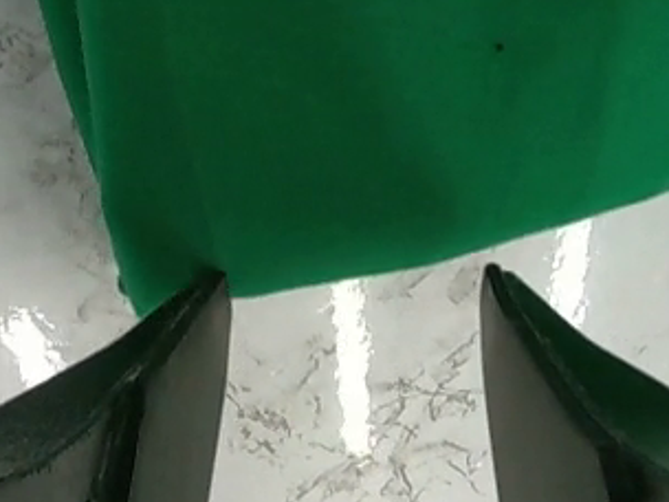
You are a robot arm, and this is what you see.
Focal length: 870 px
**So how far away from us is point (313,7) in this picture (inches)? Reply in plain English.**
The distance between the lens and point (313,7) is 5.0 inches.

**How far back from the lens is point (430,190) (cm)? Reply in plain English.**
The camera sees point (430,190) at a depth of 14.9 centimeters.

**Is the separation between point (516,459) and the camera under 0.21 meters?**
yep

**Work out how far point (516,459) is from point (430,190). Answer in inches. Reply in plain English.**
The distance from point (516,459) to point (430,190) is 2.0 inches.

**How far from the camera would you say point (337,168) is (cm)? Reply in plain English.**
From the viewpoint of this photo, point (337,168) is 14.3 centimeters away.

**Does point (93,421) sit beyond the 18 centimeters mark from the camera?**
nope

